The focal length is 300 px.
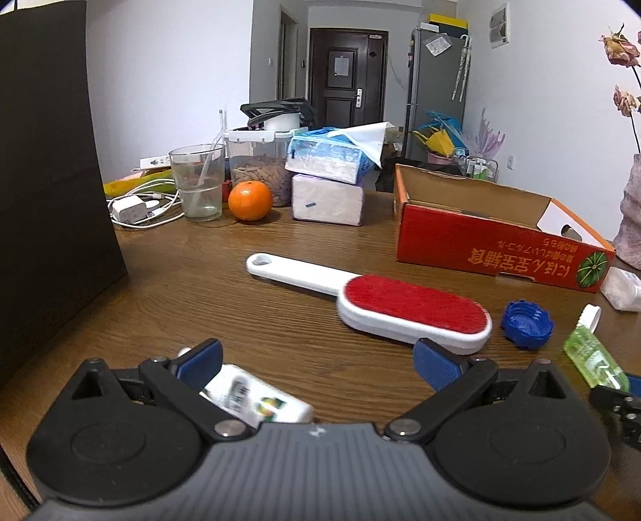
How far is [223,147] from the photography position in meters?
0.395

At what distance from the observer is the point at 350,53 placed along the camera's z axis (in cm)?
361.5

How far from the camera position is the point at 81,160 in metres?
0.208

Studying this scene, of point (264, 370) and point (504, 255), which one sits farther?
point (504, 255)

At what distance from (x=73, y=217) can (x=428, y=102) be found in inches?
118.10

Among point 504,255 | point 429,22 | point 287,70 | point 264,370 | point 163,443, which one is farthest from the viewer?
point 287,70

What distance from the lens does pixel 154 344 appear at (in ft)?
0.700

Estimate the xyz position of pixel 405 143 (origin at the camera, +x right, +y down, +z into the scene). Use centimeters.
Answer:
(87.8, -125.1, 277.2)

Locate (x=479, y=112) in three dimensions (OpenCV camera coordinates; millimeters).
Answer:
(1346, -1292, 2006)

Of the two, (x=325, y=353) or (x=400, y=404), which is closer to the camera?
(x=400, y=404)

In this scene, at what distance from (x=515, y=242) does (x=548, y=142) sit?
135.1cm

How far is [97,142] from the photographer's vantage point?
2618mm

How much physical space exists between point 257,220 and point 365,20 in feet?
15.144

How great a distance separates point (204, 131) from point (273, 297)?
107.56 inches

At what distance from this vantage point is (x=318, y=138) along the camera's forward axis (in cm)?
36.9

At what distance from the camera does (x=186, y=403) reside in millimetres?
68

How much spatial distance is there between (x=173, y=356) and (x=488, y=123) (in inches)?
96.33

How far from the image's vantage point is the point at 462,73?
2.195 meters

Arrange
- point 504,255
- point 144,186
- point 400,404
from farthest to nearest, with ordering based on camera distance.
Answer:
point 144,186 → point 504,255 → point 400,404

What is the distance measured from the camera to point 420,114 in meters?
2.492

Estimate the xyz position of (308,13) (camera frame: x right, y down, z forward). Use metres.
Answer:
(-0.161, -3.809, 3.299)

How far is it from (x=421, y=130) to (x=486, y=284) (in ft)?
8.564

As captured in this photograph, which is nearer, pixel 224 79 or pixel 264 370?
pixel 264 370
